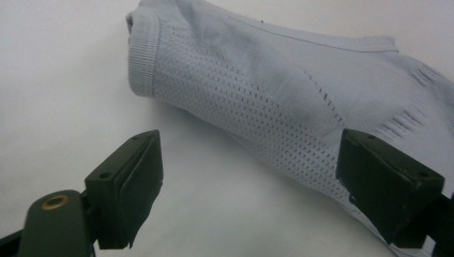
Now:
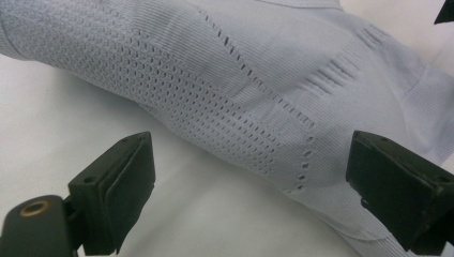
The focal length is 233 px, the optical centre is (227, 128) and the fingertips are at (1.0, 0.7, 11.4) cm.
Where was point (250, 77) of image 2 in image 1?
[339, 123]
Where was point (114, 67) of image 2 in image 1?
[231, 112]
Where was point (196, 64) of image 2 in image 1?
[299, 113]
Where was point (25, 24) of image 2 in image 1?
[171, 79]
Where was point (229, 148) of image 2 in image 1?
[312, 176]
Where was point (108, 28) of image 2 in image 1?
[232, 83]
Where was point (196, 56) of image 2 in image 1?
[300, 107]
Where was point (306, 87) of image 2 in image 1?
[381, 130]
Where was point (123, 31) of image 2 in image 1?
[244, 86]
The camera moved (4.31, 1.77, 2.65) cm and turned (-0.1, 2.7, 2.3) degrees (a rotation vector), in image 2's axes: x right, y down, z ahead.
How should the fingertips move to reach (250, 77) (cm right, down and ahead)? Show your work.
Match in image 1: (339, 123)
Lens distortion: small
With the camera's turn undone = (339, 123) rotated by (0.1, -2.7, -2.3) degrees = (325, 119)
Disparity in x = 325 - 250 = 75 px
Pixels from centre = 325 - 227 = 98 px
Depth = (focal length * move right - pixels from centre * move ahead) / disparity = (233 * 4.31 - 98 * 2.65) / 75 = (1004.23 - 259.7) / 75 = 744.53 / 75 = 9.9 cm
Right of the camera = (x - centre x) * depth / focal length = (250 - 227) * 9.9 / 233 = 1.0 cm
Down from the camera = (y - centre y) * depth / focal length = (77 - 128) * 9.9 / 233 = -2.2 cm
Offset = (right, down, depth) - fingertips = (1.0, -2.2, 9.9) - (1.0, 0.7, 11.4) = (0.0, -2.9, -1.5) cm
Between the fingers? no
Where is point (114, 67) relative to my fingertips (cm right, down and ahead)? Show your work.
Match in image 1: (231, 112)
Lens distortion: small
With the camera's turn undone = (231, 112) rotated by (0.1, -2.7, -2.3) degrees = (219, 112)
Disparity in x = 219 - 114 = 105 px
Pixels from centre = 219 - 227 = -8 px
Depth = (focal length * move right - pixels from centre * move ahead) / disparity = (233 * 4.31 - (-8) * 2.65) / 105 = (1004.23 - (-21.2)) / 105 = 1025.43 / 105 = 9.8 cm
Right of the camera = (x - centre x) * depth / focal length = (114 - 227) * 9.8 / 233 = -4.8 cm
Down from the camera = (y - centre y) * depth / focal length = (67 - 128) * 9.8 / 233 = -2.6 cm
Offset = (right, down, depth) - fingertips = (-4.8, -2.6, 9.8) - (1.0, 0.7, 11.4) = (-5.8, -3.3, -1.6) cm
Between the fingers? no
